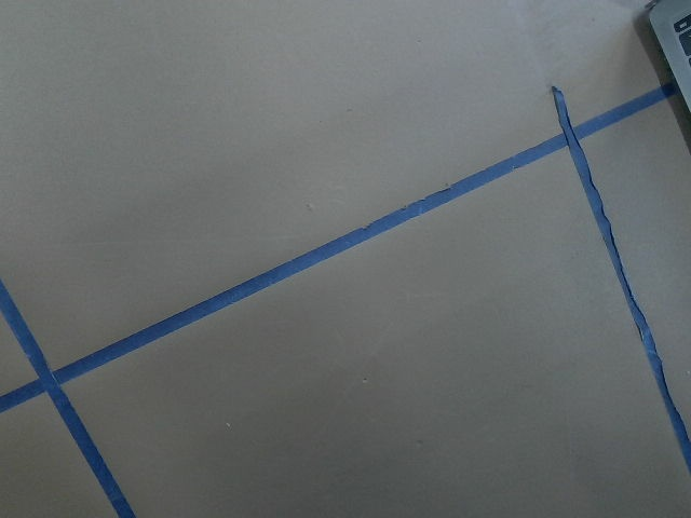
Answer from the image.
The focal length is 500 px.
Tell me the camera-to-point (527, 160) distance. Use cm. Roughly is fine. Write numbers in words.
thirty-seven centimetres

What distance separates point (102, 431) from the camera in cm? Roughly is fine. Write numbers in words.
thirty-four centimetres

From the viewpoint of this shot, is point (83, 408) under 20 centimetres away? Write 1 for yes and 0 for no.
0

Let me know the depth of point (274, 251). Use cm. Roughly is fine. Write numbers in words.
thirty-five centimetres

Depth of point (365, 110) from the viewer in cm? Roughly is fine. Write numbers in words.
thirty-five centimetres

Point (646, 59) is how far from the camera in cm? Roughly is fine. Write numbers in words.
thirty-seven centimetres

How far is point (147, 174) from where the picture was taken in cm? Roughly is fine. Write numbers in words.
thirty-three centimetres

